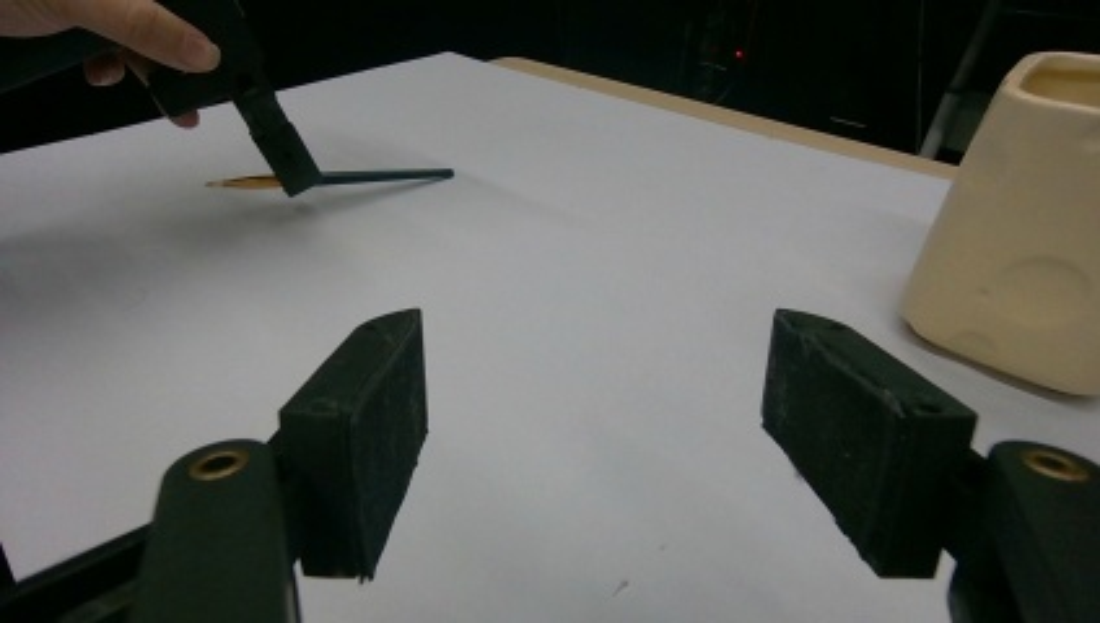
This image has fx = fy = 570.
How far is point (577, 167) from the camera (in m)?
0.407
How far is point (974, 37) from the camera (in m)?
1.316
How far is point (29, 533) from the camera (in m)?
0.181
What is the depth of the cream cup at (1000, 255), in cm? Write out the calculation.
True size ~ 11.2 cm
Edges: (1000, 86), (1000, 369)
Size in the image = 369 - 86 = 283 px
Depth = focal length * true size / size in the image = 570 * 11.2 / 283 = 22.6 cm
